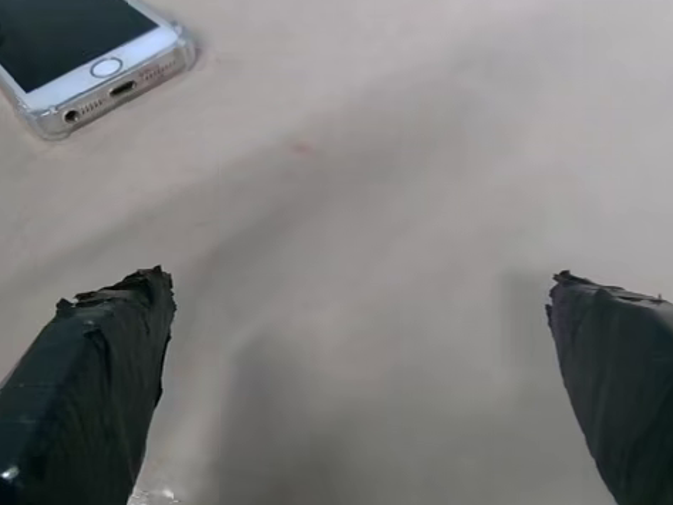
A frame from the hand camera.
camera range to the surface at [20, 232]: 15.0 cm
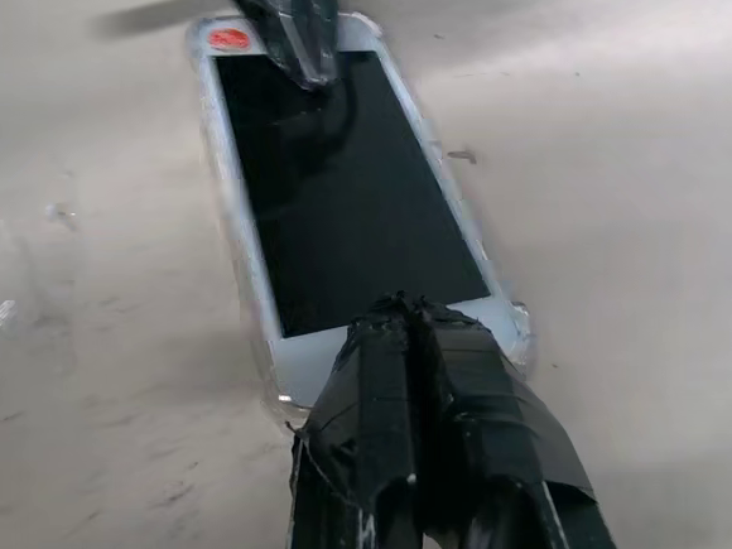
camera range to the surface at [396, 5]: 15.6 cm
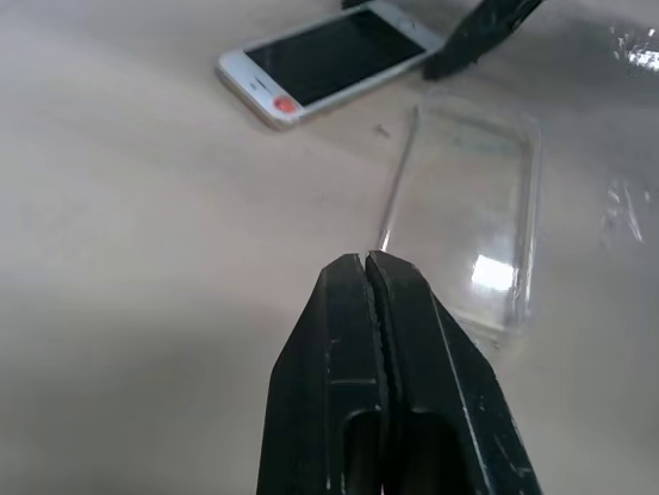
camera range to the surface at [266, 115]: 21.4 cm
